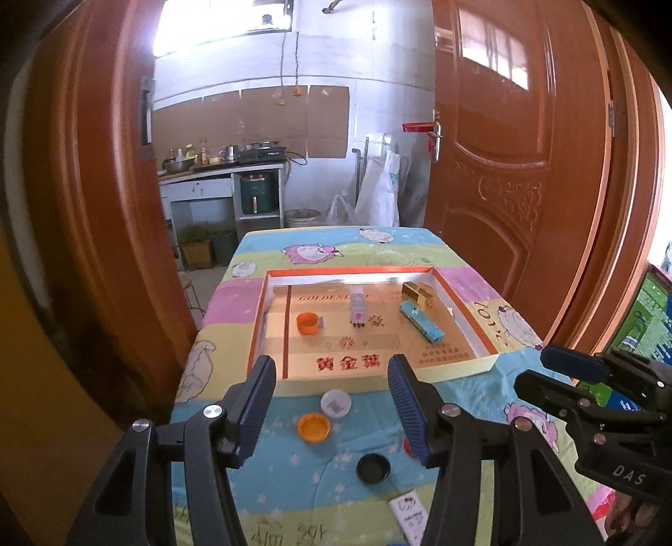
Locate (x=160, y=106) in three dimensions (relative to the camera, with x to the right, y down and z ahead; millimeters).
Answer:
(-1528, -1648, 1419)

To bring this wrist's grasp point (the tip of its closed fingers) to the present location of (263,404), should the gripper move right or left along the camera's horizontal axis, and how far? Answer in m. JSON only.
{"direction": "left", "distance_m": 0.028}

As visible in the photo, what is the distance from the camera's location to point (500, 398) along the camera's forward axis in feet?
0.800

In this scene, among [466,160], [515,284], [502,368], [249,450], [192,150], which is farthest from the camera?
[192,150]

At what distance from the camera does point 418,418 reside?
0.076m

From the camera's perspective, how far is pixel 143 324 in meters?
0.217

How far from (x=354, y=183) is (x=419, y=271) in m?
1.887

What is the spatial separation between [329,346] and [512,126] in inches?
32.05

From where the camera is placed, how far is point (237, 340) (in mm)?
324

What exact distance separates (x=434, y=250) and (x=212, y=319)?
521 mm

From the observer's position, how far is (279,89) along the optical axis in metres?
1.580

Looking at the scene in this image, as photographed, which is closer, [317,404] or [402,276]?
[317,404]

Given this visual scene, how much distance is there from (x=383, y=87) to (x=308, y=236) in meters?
1.967

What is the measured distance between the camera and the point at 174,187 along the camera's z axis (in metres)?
1.429

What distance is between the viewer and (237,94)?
153.9 centimetres

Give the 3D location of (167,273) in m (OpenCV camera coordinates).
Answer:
(-0.199, -0.024, 0.262)

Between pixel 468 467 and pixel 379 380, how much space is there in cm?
21.1

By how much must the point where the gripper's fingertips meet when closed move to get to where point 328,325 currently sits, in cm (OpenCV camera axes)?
(-0.7, 0.9, 21.9)

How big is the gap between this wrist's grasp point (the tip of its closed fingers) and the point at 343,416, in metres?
0.144

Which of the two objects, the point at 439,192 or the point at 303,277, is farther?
the point at 439,192

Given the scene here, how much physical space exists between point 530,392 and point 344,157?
222.3 cm

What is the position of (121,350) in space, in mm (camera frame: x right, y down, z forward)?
(-206, 56, 183)

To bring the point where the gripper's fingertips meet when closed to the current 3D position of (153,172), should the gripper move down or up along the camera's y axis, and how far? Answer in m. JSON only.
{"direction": "up", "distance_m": 0.170}

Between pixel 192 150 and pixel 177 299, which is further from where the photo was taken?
pixel 192 150

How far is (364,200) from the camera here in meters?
1.618

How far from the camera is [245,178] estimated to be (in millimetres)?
1603

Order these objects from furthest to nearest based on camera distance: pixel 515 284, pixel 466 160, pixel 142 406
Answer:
pixel 466 160
pixel 515 284
pixel 142 406
